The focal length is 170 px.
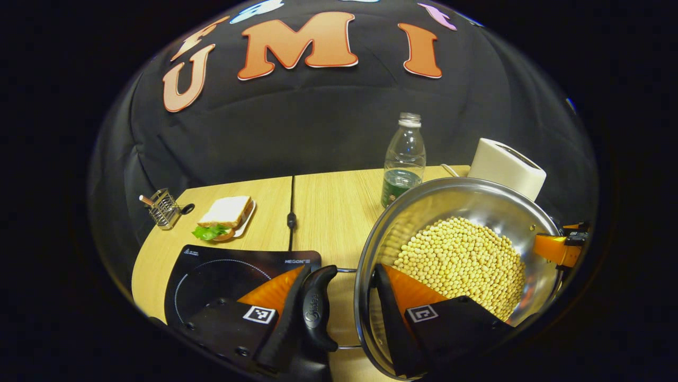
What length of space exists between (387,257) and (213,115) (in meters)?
0.603

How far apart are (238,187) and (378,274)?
20.69 inches

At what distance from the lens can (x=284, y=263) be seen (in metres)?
0.204

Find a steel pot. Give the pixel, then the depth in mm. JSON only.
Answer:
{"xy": [477, 199], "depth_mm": 180}

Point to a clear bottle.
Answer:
(403, 159)

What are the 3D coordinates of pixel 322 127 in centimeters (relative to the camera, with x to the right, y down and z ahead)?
(-4.3, -21.1, 45.4)

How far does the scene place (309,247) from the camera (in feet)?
0.945

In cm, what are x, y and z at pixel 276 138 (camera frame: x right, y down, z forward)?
(-18.1, -18.2, 46.0)

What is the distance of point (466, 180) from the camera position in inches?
6.98

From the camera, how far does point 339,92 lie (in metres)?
0.385

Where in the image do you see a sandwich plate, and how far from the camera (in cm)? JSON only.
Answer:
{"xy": [227, 217], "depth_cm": 29.0}

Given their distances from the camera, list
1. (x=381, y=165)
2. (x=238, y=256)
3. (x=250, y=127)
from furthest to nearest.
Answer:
(x=381, y=165)
(x=250, y=127)
(x=238, y=256)

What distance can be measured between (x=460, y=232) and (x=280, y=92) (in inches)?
20.66

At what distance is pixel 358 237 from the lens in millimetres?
303

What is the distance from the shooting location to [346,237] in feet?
0.996

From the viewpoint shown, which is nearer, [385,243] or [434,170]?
[385,243]

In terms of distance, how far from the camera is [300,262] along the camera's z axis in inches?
8.17

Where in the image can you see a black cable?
[291,217]

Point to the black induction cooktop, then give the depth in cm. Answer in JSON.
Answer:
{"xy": [222, 273], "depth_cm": 17.8}

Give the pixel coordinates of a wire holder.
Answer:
(163, 208)

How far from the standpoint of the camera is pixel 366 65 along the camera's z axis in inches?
12.90

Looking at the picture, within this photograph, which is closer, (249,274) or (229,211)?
(249,274)

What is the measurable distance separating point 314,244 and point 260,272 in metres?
0.123
